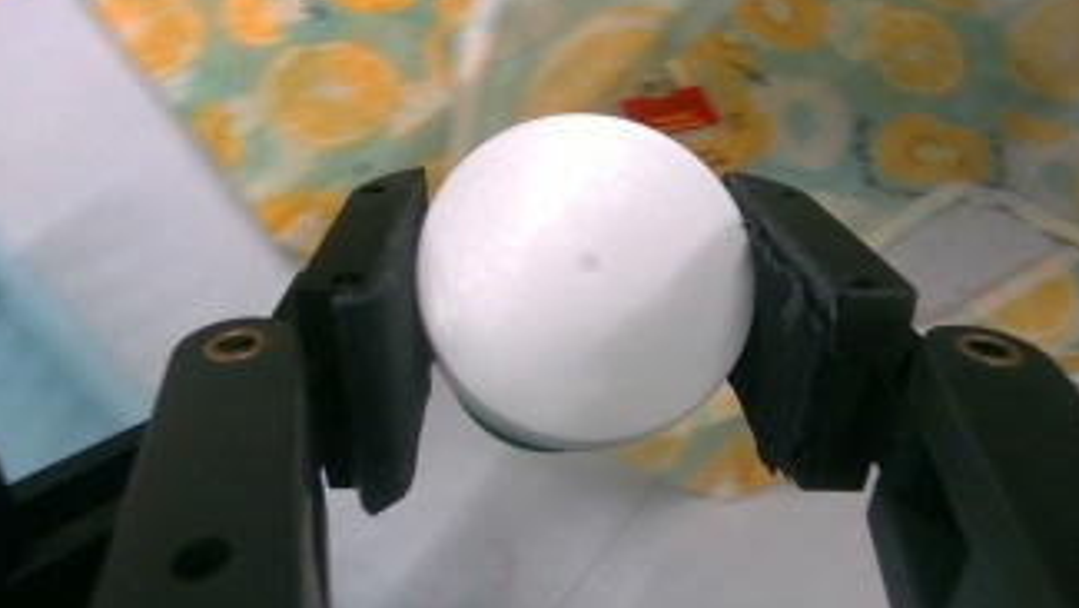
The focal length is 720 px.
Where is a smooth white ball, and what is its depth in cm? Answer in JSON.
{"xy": [585, 270], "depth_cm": 9.5}
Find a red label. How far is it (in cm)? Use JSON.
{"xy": [678, 111], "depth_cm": 28.4}
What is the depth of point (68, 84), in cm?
26.0
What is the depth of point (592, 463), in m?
0.238
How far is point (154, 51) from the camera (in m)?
0.257
